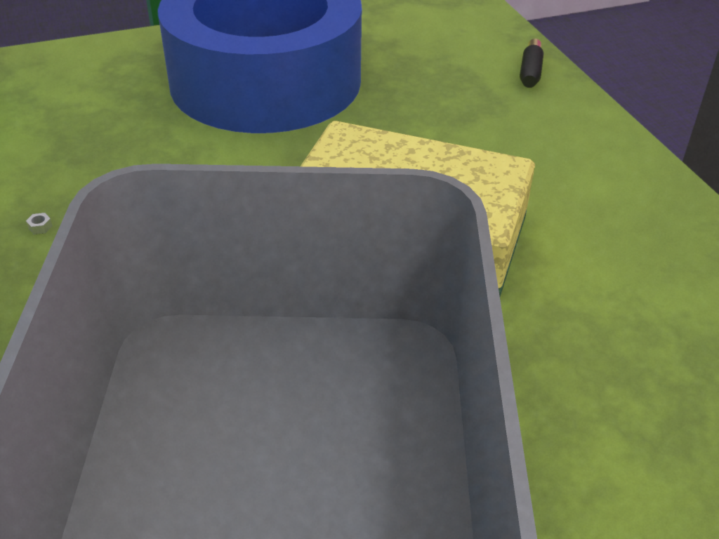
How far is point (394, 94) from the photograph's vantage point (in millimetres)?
504

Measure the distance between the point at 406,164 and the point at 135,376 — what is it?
6.04 inches

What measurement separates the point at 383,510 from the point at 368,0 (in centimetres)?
41.0

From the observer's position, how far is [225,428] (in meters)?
0.317

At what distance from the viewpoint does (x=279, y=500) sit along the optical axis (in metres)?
0.295

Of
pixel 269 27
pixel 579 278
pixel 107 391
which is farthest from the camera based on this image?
pixel 269 27

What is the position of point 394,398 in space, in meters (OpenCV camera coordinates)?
(0.014, 0.050, 0.329)

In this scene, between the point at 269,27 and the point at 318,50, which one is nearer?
the point at 318,50

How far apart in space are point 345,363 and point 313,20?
10.08 inches

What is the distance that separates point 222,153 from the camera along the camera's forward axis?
0.456 metres

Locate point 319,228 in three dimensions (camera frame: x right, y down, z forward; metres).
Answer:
(-0.016, -0.016, 0.328)

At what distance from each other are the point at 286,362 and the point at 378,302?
46 mm

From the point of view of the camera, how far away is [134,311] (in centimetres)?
34.9

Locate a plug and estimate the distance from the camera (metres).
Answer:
[531, 64], 0.507 metres

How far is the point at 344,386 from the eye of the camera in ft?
1.093

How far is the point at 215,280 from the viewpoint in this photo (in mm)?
348

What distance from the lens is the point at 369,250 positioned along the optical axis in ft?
1.101

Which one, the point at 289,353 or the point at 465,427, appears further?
the point at 289,353
